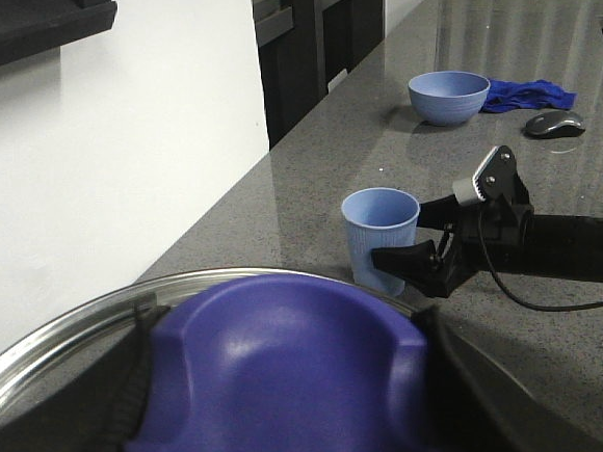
- Judge whether pixel (467,403) lies more than 200 mm away from the camera. Write 1 for yes and 0 for no.
= 0
- Judge whether pixel (212,121) lies more than 330 mm away from the camera. Write 1 for yes and 0 for no.
= 1
- Judge whether pixel (454,366) lies more than 200 mm away from the camera. Write 1 for yes and 0 for no.
= 0
- Judge whether pixel (517,426) lies more than 29 mm away from the camera. Write 1 for yes and 0 for no.
= 1
- Judge whether pixel (414,173) lies more than 470 mm away from the camera. Write 1 for yes and 0 for no.
= 1
- Judge whether pixel (21,355) lies more than 300 mm away from the camera. Write 1 for yes and 0 for no.
= 0
- Can you tell how far pixel (217,97) is from the camera? Measure in mm. Number only.
= 729
